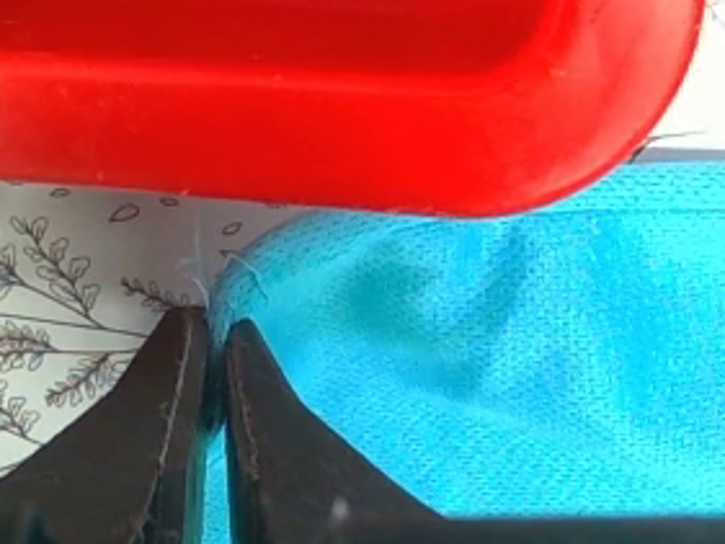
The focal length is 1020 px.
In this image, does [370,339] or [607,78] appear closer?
[607,78]

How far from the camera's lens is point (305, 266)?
0.172 metres

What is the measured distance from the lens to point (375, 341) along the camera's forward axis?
0.180m

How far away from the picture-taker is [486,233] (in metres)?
0.174

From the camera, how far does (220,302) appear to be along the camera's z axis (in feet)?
0.564

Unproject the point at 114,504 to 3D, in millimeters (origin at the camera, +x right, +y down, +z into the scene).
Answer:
(-19, 18, 78)

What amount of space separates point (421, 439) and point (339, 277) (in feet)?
0.115

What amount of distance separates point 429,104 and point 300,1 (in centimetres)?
6.6

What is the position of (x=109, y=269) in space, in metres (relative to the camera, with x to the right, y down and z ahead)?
(-0.048, 0.000, 0.189)

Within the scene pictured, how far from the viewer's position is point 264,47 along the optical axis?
0.108 metres

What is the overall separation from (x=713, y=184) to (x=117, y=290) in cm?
10.6

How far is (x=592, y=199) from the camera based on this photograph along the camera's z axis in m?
0.174

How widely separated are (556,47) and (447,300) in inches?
3.44

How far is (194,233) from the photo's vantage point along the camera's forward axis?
0.185 m

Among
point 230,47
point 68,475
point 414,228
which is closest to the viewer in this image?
point 68,475

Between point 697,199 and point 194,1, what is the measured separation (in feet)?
0.290

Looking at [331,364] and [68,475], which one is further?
[331,364]

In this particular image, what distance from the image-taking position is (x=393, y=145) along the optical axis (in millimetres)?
98

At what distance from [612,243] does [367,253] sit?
4.1cm

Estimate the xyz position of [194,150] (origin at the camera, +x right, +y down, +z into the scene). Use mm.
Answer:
(-17, -12, 100)

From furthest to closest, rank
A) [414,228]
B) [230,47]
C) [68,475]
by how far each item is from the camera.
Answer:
[414,228] > [230,47] > [68,475]

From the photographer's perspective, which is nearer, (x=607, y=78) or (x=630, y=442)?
(x=607, y=78)

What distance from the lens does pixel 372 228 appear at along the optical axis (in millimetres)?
171
